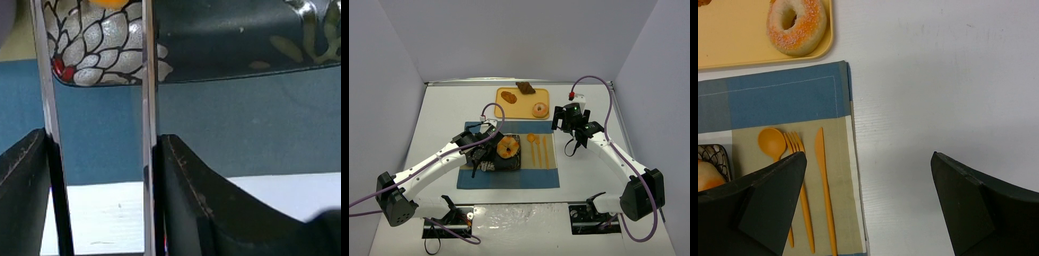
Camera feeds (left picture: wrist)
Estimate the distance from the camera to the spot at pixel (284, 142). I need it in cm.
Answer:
30.4
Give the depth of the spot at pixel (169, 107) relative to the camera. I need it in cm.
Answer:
29.1
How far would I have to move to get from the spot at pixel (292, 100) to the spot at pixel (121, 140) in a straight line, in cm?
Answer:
11.5
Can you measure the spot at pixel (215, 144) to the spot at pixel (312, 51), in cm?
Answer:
8.7
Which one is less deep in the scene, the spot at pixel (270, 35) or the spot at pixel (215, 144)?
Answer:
spot at pixel (270, 35)
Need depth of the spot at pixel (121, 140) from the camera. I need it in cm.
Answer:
30.0
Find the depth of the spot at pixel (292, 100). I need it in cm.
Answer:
29.2
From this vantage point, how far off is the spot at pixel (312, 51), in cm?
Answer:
26.1
